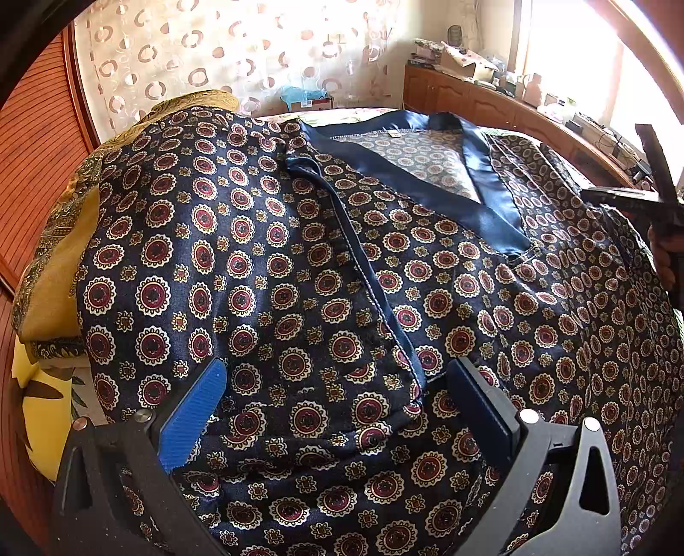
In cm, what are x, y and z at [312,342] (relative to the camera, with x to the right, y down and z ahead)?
(-1.0, 2.4, 11.3)

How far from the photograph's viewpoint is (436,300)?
0.414ft

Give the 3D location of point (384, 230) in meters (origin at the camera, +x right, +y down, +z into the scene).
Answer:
(0.029, -0.035, 0.156)

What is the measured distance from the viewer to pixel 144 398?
7.5 centimetres

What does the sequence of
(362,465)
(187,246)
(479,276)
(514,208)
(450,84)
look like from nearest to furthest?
(362,465), (187,246), (479,276), (514,208), (450,84)

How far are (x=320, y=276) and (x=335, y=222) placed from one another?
4.0cm

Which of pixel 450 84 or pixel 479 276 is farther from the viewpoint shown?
pixel 450 84

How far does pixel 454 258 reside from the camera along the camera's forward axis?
14.2 centimetres

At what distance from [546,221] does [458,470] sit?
214mm

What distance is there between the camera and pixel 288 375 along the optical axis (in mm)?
105

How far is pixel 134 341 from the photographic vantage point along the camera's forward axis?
0.254 ft

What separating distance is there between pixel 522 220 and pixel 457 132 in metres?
0.165

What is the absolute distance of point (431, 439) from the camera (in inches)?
3.38

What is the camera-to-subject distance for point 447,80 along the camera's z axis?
1226 mm

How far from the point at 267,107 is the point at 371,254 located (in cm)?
186.4

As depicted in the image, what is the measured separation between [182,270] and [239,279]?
0.030 m

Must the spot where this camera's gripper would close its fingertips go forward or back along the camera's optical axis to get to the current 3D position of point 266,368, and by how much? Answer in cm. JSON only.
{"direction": "back", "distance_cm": 2.3}

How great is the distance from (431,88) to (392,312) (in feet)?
6.611

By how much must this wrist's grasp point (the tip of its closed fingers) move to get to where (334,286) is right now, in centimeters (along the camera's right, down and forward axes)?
(-0.1, -3.5, 0.0)

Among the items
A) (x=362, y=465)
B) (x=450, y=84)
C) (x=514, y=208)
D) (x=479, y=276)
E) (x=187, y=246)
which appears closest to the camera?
(x=362, y=465)

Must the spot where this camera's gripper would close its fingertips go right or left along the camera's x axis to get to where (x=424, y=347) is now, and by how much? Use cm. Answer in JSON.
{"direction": "right", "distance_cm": 3.9}

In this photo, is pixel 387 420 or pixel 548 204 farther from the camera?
pixel 548 204

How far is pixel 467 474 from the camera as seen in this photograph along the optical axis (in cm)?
7.4

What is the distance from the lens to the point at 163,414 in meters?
0.060

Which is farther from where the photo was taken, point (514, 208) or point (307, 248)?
point (514, 208)

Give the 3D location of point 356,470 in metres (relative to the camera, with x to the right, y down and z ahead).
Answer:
(0.007, 0.067, 0.080)

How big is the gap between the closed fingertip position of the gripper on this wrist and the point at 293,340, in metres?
0.028
